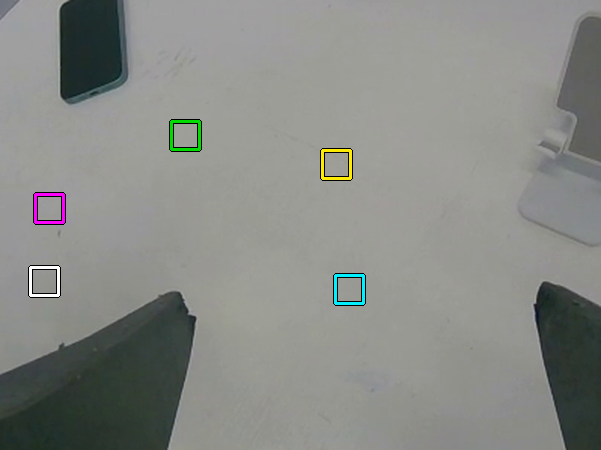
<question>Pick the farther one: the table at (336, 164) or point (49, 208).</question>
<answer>point (49, 208)</answer>
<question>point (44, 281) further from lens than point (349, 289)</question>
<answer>yes</answer>
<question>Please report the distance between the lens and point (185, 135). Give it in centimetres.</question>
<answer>54.9 cm</answer>
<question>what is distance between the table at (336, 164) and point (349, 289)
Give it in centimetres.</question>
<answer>11.1 cm</answer>
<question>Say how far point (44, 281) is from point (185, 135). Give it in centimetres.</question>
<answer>17.4 cm</answer>
